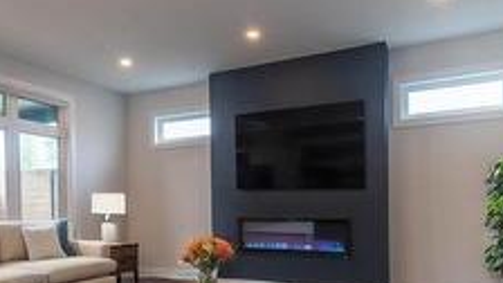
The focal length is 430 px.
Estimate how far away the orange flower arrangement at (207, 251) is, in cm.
274.9
